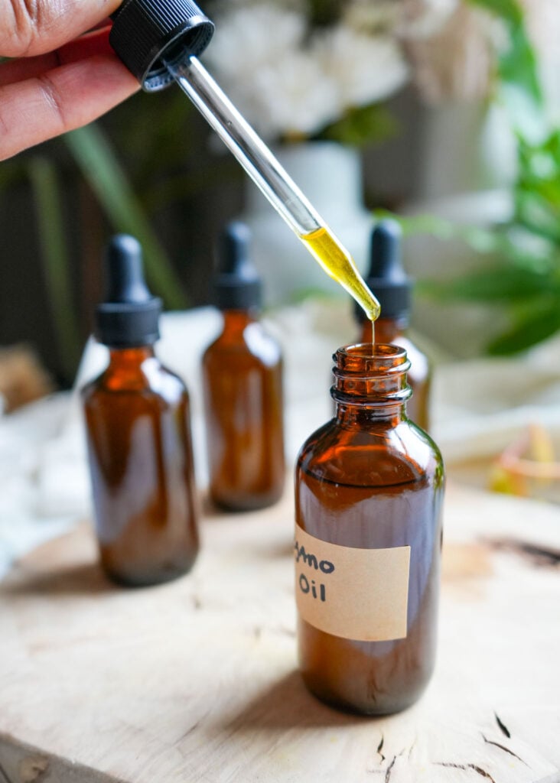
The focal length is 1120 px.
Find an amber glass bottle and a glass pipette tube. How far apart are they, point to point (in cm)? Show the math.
Amber glass bottle: at (369, 541), depth: about 28.6 cm
Glass pipette tube: at (271, 180), depth: about 29.4 cm
Offset in the image plane: about 9.7 cm
Depth offset = 29.4 - 28.6 = 0.8 cm
Straight-line distance = sqrt(offset in the image plane^2 + depth offset^2) = sqrt(9.7^2 + 0.8^2) = 9.7 cm
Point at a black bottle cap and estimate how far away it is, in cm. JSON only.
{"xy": [127, 299], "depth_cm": 34.2}
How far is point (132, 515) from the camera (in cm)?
35.9
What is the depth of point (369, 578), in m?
0.288
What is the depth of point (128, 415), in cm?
35.3
